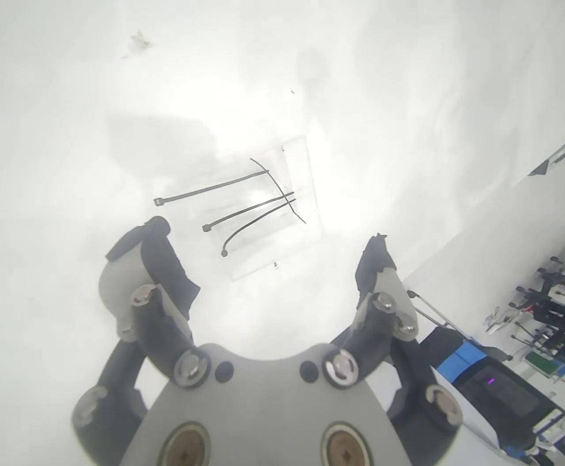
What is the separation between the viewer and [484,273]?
2075mm

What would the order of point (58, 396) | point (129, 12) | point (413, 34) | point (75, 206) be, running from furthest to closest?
point (58, 396)
point (413, 34)
point (75, 206)
point (129, 12)

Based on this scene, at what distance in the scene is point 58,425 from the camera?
0.23 metres

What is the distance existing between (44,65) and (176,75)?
73 millimetres

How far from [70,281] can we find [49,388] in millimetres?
137

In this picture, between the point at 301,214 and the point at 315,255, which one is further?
the point at 315,255

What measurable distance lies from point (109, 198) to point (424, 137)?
0.33m

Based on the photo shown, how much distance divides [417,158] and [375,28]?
0.463 ft

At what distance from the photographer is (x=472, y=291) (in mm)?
2133

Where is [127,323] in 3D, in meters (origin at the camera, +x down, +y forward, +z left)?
(0.039, 0.084, 0.062)

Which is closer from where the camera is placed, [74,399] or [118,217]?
[118,217]

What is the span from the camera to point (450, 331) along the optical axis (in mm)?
1157

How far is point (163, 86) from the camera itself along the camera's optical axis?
0.14 metres

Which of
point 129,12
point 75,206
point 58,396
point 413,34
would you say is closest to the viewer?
point 129,12

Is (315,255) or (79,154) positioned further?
(315,255)

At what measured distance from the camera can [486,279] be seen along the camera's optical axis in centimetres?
213.7

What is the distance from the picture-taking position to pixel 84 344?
198mm

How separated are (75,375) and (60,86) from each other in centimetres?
26.9

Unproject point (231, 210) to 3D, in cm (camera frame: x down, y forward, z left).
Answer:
(-2.1, 19.1, 3.9)

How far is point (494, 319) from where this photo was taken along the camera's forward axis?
2.74 meters

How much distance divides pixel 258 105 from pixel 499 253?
117.99 inches

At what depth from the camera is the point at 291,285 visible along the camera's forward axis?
256 mm

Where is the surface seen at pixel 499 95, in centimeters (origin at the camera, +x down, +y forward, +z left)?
(-16.6, 24.0, -27.7)
